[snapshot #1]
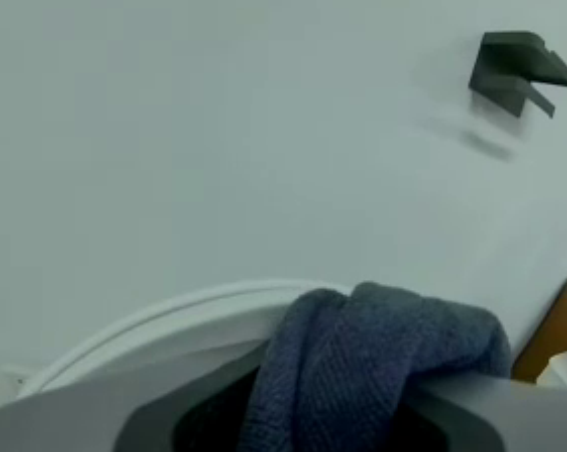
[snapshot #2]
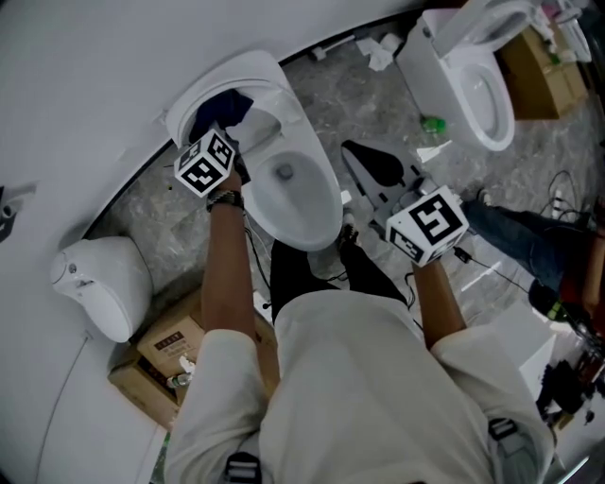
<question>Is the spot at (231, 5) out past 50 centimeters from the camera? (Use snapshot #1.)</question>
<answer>no</answer>
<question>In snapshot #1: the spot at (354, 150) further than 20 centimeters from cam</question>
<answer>yes</answer>
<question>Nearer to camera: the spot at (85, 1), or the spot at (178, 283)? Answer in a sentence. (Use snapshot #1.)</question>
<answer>The spot at (85, 1) sits closer.</answer>
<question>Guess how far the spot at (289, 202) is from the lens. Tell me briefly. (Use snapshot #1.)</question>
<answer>Approximately 41.6 centimeters.</answer>
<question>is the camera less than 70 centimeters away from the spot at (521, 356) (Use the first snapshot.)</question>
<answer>no</answer>
